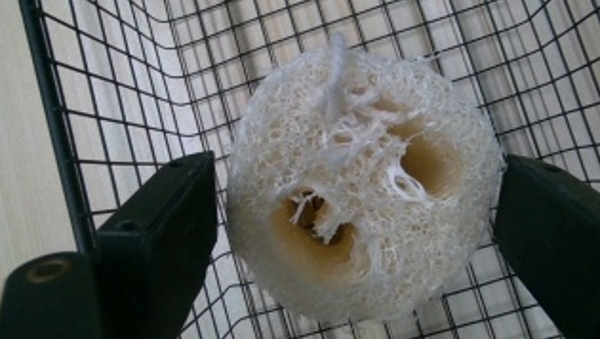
Prompt: What is the distance between the camera and pixel (132, 248)?
Response: Maybe 6.2 centimetres.

Prompt: What distance is there between pixel (595, 324) and pixel (549, 138)?
Response: Straight line: 11.3 centimetres.

Prompt: Find the depth of pixel (29, 258).
Response: Estimated at 19.1 centimetres.

Prompt: Would you say pixel (448, 151) or pixel (520, 33) is farther from the camera?
Response: Pixel (520, 33).

